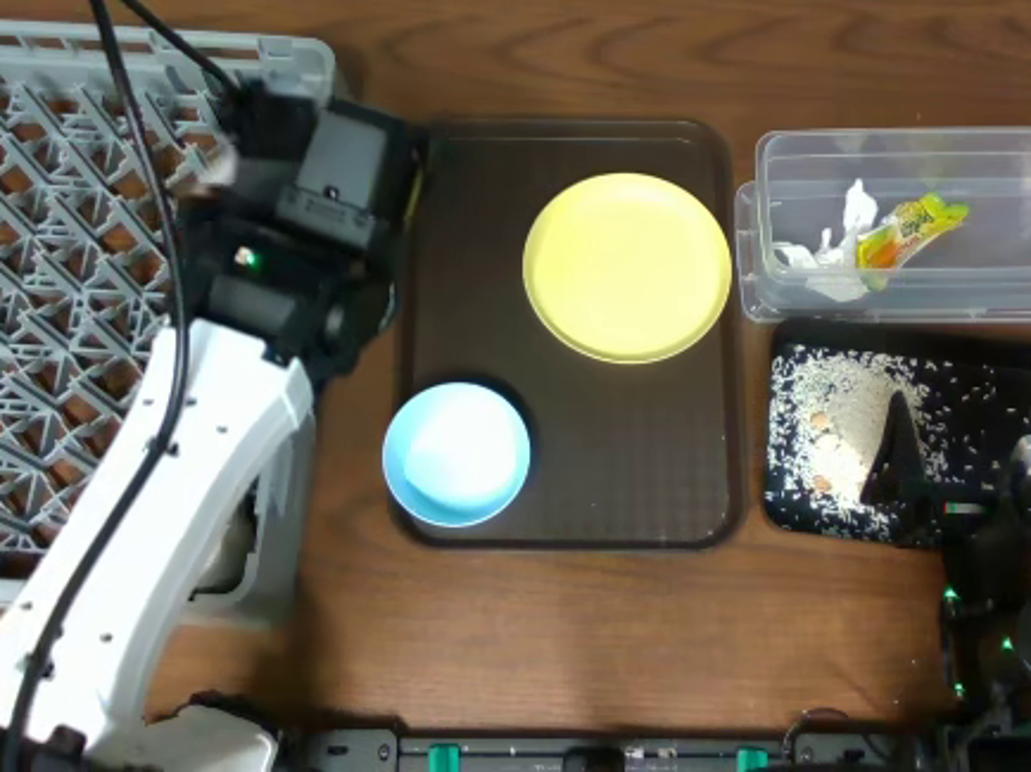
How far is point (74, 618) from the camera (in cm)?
41.0
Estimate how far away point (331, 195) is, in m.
0.531
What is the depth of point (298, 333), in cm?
46.7
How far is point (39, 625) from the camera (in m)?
0.408
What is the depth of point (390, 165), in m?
0.547
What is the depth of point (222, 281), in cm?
47.8
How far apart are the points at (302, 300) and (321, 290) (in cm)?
0.9
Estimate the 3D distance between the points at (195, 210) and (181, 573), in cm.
23.9
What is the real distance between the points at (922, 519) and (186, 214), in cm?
48.3
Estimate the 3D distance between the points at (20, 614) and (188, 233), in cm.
25.5
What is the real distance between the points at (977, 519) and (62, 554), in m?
0.539
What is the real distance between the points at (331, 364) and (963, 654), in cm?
43.3
